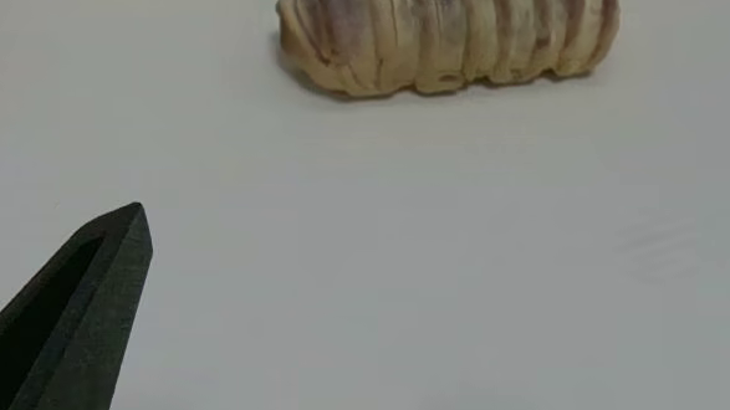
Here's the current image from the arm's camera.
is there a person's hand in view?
no, no hand visible
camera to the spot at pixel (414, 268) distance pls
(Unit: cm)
29.4 centimeters
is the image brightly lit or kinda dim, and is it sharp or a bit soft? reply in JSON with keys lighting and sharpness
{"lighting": "kinda dim", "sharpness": "a bit soft"}
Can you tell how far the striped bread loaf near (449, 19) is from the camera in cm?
34.0 centimeters
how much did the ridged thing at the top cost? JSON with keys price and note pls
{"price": null, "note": "can't tell the price from a photo"}
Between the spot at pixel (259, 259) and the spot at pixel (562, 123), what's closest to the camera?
the spot at pixel (259, 259)
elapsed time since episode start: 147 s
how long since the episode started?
147 s
